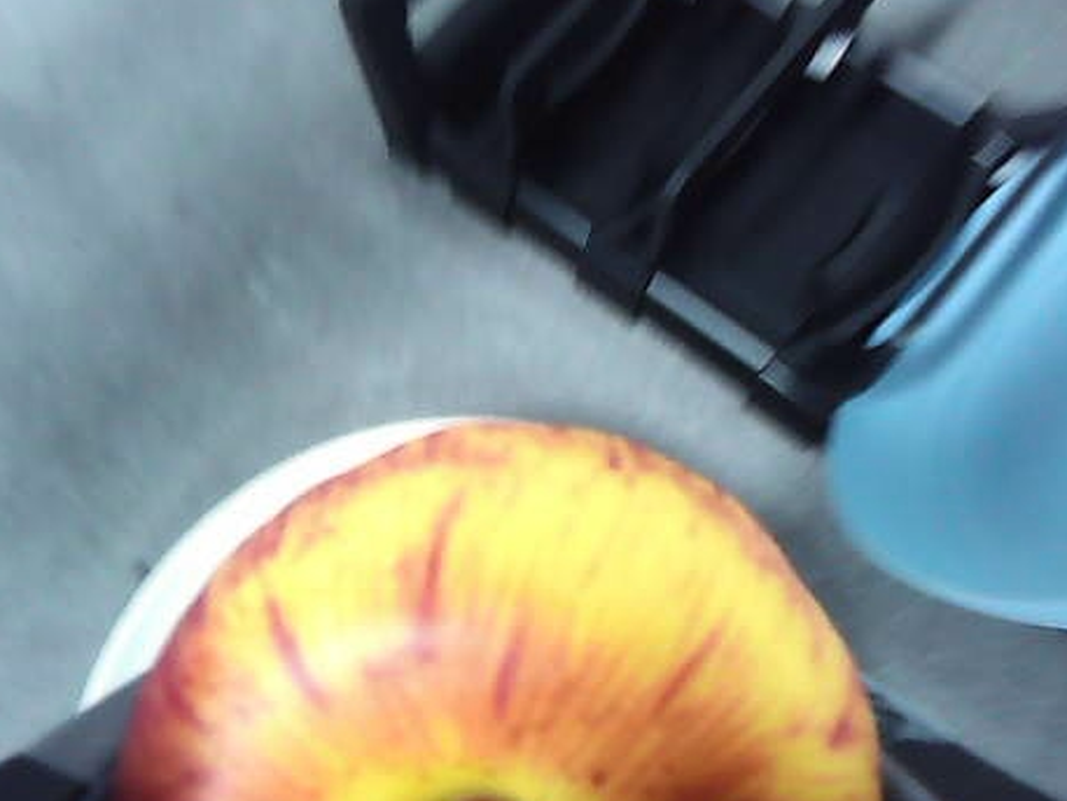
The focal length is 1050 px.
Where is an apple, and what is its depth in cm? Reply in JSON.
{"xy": [517, 680], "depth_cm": 7.8}
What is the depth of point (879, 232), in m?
0.315
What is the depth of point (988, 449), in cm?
23.8
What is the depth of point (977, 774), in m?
0.096
